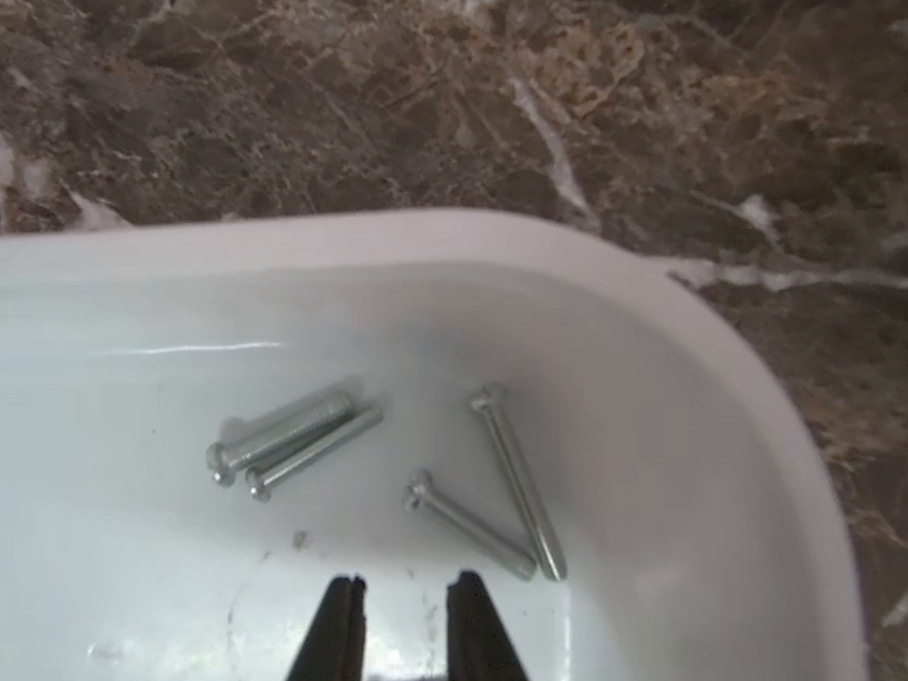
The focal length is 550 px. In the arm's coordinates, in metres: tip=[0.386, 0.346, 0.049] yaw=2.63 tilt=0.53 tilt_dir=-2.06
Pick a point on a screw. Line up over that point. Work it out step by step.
Screw: pixel (426, 500)
Going straight down, the gripper lands at: (400, 539)
Error right in the picture ≈ 0.006 m
Error up in the picture ≈ 0.009 m
Picture right, in the arm's axes = (cos(yaw), sin(yaw)) = (cos(2.63), sin(2.63)) = (-0.872, 0.490)
Picture up, in the arm's axes = (-sin(yaw), cos(yaw)) = (-0.490, -0.872)
Move = error right × picture right + error up × picture up = 0.006 × (-0.872, 0.490) + 0.009 × (-0.490, -0.872) = (-0.010, -0.005) m
Goal = tip + move = (0.386, 0.346) + (-0.010, -0.005) = (0.376, 0.341) m
Length of the move = √((-0.010)² + (-0.005)²) = 0.011 m
Lined up before moving (within 0.02 m)? 0.011 < 0.02, so yes
